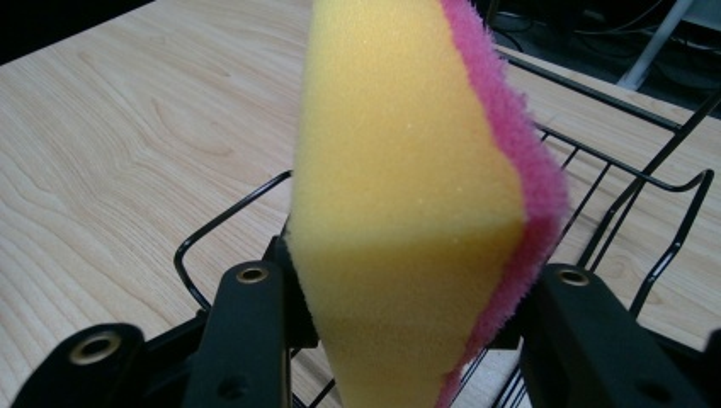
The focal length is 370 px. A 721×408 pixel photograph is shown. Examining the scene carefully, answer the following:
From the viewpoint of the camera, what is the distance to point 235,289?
71 millimetres

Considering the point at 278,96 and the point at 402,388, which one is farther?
the point at 278,96

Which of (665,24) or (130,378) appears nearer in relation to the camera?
(130,378)

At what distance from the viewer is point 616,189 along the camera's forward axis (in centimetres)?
22.7

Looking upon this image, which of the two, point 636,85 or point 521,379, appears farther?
point 636,85

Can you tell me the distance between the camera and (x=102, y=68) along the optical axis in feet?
1.053

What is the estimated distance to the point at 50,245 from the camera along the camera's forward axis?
0.213 meters

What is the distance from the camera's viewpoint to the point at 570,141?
0.671 ft

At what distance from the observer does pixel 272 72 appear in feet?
1.022

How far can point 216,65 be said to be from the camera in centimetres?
32.0

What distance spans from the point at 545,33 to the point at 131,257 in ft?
5.959

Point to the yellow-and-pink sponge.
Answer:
[417, 204]

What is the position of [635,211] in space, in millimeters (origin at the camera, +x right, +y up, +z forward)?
(163, -5, 217)

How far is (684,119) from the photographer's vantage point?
0.866 feet

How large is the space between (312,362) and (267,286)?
0.370ft

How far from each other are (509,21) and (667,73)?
2.110 feet

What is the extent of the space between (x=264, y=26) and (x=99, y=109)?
165mm

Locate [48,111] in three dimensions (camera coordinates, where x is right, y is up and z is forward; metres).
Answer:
(-0.243, 0.072, 0.286)
